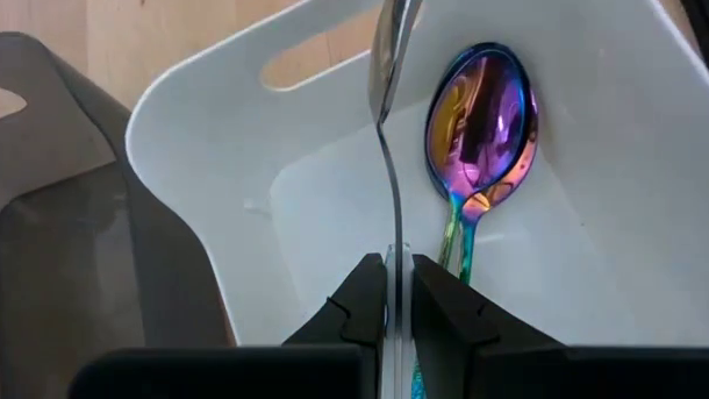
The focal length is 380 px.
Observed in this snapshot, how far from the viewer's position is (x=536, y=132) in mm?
140

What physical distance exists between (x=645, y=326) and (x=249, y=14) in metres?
0.234

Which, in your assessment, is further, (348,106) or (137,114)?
(348,106)

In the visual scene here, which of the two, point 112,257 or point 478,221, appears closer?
point 478,221

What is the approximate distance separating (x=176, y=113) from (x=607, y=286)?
0.167 metres

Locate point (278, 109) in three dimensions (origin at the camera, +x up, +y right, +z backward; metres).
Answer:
(0.033, -0.028, -0.138)

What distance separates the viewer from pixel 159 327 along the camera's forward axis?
178mm

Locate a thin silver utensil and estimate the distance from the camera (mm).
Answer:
[389, 168], 166 mm

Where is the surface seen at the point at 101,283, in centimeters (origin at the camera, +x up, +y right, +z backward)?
(-4.2, -12.8, -18.9)

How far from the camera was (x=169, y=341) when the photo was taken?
17.6 centimetres

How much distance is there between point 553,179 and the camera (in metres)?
0.153

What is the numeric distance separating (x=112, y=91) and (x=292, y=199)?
0.433 ft

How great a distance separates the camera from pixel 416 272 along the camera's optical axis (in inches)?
3.55

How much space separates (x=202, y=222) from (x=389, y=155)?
0.083 metres

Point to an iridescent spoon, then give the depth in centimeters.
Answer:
[481,121], 14.0 centimeters

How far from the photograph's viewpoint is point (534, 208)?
15.5 cm

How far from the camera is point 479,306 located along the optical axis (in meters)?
0.072

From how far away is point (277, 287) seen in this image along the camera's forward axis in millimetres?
156
